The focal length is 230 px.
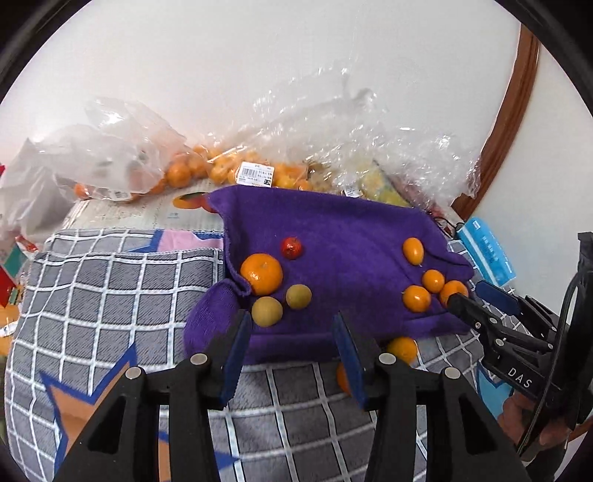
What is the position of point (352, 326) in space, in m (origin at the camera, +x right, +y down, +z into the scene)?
(0.027, 0.031, 0.098)

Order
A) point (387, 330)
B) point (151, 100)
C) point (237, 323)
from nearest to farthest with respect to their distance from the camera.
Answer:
point (237, 323) → point (387, 330) → point (151, 100)

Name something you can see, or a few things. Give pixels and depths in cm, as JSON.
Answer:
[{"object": "mandarin", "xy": [261, 273], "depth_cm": 20.6}, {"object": "purple cloth", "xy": [334, 237], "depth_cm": 30.5}, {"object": "grey checked blanket", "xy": [111, 297], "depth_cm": 17.6}, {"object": "small red fruit", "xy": [292, 247], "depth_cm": 25.3}]

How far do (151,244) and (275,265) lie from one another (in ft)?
0.488

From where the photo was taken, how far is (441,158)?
0.936ft

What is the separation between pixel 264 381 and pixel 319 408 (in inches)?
2.07

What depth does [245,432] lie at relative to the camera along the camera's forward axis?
0.135 metres

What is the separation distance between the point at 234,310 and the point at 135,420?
5.17 inches

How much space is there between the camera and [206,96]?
0.293 m

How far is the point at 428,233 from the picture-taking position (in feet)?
1.111

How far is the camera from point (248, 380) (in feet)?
0.545

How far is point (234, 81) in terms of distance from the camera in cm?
28.4

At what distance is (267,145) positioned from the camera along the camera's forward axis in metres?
0.324

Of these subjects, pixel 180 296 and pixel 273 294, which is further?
pixel 273 294

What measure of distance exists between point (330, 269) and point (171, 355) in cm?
19.3

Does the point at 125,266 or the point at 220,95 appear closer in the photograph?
the point at 125,266

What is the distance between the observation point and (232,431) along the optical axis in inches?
5.16

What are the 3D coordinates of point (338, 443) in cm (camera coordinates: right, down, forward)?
(3.9, 15.6, 14.1)
